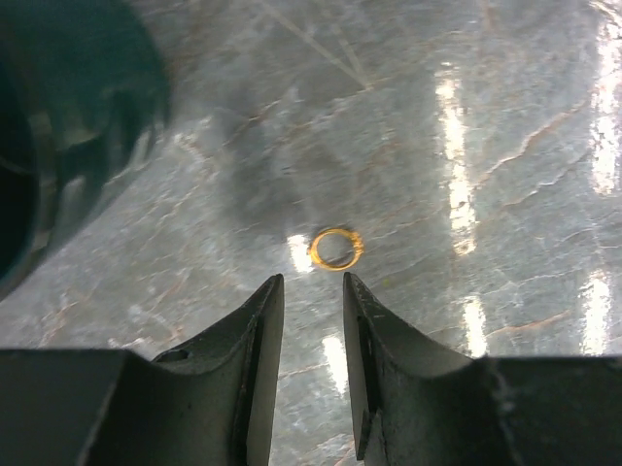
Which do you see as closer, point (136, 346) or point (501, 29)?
point (501, 29)

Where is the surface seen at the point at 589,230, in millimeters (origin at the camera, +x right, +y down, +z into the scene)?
(127, -2, 176)

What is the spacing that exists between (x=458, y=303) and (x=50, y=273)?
194mm

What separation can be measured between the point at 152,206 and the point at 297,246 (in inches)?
2.55

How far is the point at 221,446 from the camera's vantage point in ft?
0.215

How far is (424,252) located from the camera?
0.581 ft

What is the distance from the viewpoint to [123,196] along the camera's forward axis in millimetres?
159

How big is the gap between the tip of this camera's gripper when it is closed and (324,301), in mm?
40

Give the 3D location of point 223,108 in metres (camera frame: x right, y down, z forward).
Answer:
(-0.036, -0.048, 0.146)

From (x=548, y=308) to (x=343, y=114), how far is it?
5.73 inches

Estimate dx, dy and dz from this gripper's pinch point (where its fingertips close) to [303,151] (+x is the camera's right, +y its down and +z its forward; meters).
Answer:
(-0.004, -0.052, 0.005)

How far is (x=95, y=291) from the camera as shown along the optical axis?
0.178 meters

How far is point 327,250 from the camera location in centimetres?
17.4

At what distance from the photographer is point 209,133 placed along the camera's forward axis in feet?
0.491

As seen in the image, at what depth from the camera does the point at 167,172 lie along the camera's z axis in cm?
15.5

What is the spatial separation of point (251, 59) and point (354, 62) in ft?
0.125

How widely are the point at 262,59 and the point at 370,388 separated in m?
0.117

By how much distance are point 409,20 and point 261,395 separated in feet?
0.437

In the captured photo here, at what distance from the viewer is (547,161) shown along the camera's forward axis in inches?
6.33

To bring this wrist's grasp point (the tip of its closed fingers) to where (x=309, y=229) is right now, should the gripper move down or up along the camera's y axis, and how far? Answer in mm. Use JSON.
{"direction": "up", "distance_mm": 21}

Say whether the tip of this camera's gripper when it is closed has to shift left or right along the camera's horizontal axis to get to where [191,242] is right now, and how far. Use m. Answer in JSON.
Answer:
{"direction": "left", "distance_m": 0.054}

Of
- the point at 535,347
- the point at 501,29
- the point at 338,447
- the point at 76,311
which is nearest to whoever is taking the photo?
the point at 501,29

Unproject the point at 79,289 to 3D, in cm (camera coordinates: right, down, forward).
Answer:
(-11.1, 2.6, 17.7)

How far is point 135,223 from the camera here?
0.164 metres

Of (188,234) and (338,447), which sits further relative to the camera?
(338,447)

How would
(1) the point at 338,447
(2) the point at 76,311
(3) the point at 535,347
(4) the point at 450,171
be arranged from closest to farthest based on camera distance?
(4) the point at 450,171
(2) the point at 76,311
(3) the point at 535,347
(1) the point at 338,447

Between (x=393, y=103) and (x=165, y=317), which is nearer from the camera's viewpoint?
(x=393, y=103)
